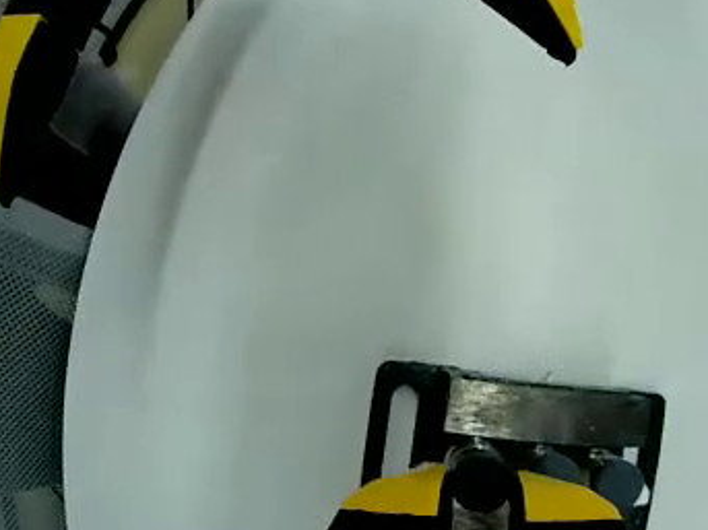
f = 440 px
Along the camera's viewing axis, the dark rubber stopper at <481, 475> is 4.3 in out.
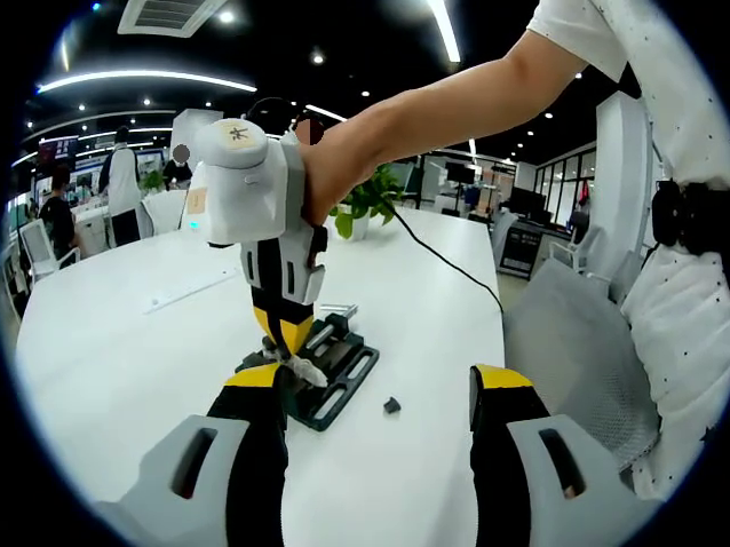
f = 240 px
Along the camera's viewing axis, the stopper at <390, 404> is 9.4 in out.
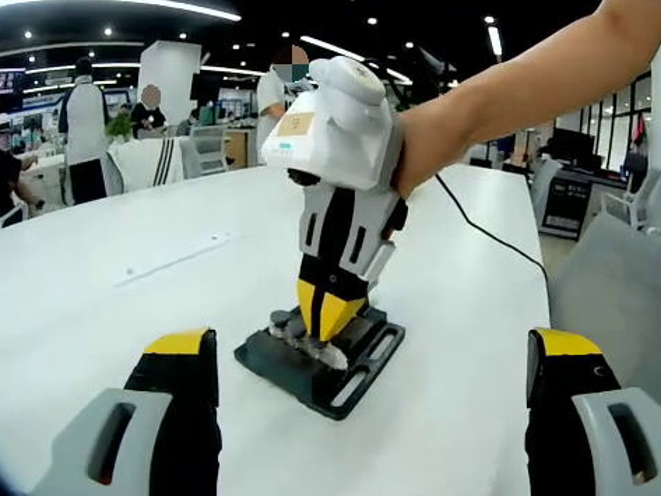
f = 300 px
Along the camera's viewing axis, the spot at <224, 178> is 43.0 in out.
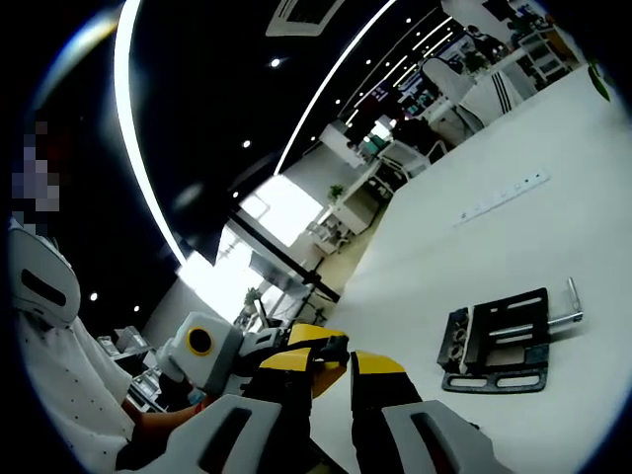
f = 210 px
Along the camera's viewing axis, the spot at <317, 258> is 205.3 in out.
